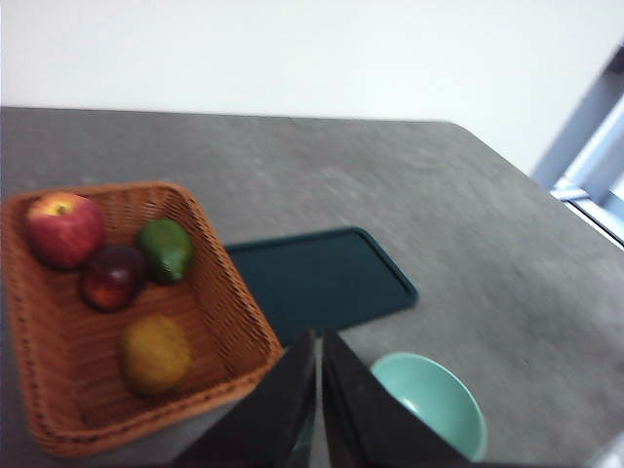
<question>How far do the fingertips need to slide left or right to match up with the basket near (83, 411)?
[A] left: 195 millimetres [B] right: 195 millimetres</question>
<answer>[A] left: 195 millimetres</answer>
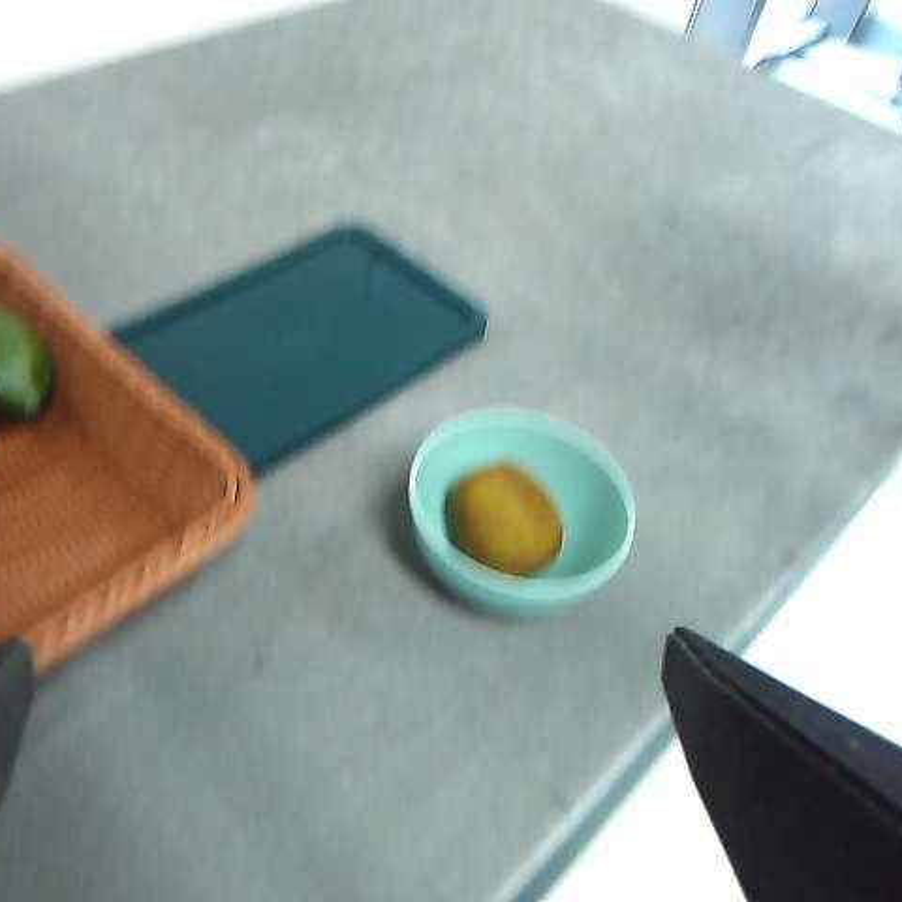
<question>How far do the fingertips need to slide left or right to match up with the basket near (89, 506)?
[A] left: 150 millimetres [B] right: 150 millimetres</question>
<answer>[A] left: 150 millimetres</answer>
